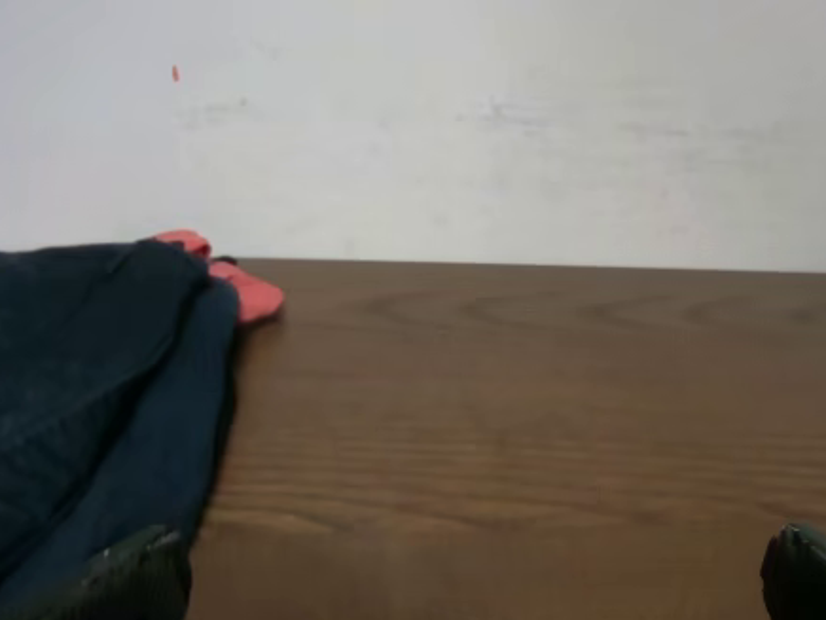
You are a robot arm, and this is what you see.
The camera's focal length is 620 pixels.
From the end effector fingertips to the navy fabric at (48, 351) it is 15 in.
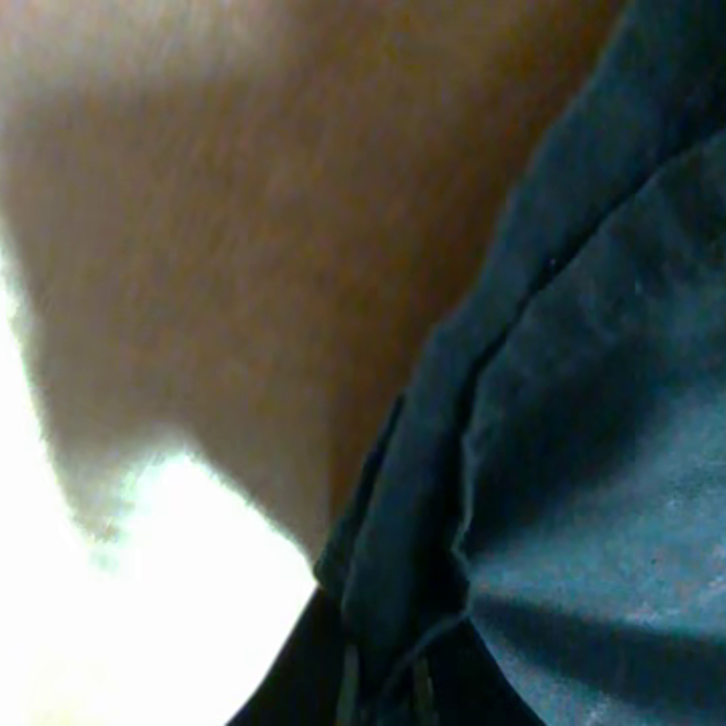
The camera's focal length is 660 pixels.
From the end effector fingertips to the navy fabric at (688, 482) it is 2 in.
